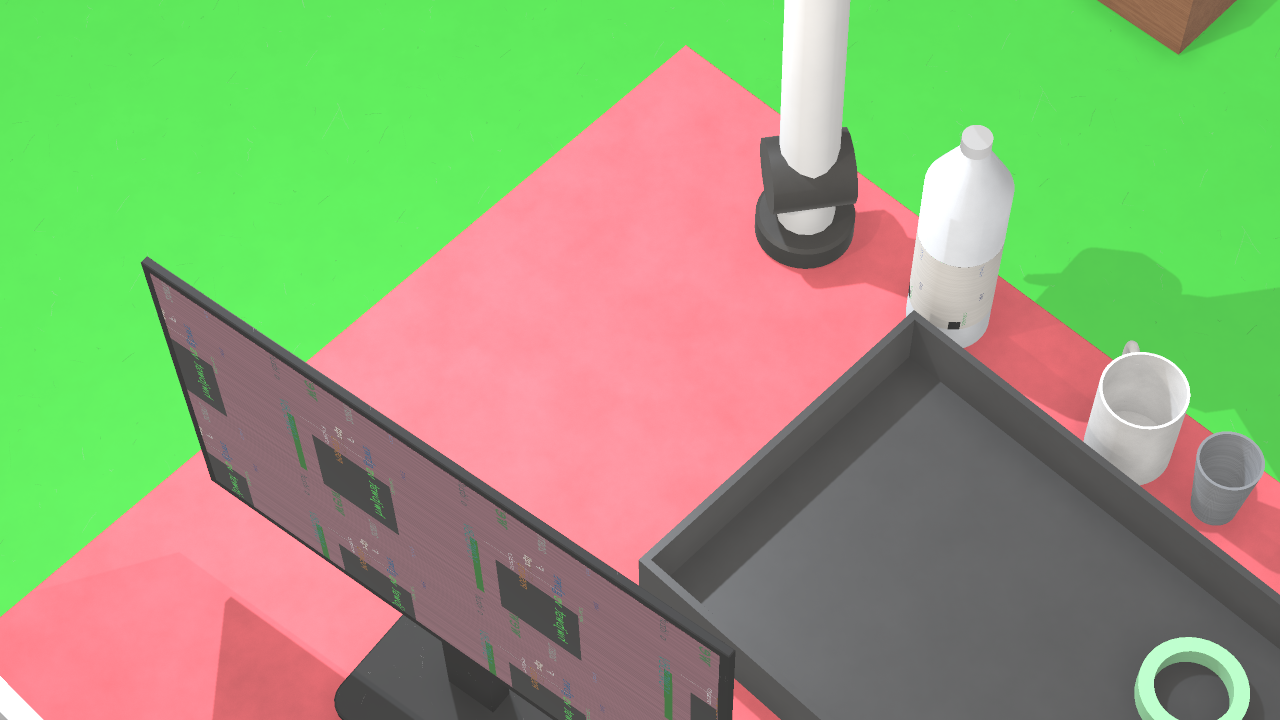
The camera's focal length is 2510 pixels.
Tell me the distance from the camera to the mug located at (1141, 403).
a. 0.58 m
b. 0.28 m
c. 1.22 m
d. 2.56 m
d
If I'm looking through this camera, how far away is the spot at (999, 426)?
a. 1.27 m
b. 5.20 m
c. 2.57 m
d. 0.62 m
c
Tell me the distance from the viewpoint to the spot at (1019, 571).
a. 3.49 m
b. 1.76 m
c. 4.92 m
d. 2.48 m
d
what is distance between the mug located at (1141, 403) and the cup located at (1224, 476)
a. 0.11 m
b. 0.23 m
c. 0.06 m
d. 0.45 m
a
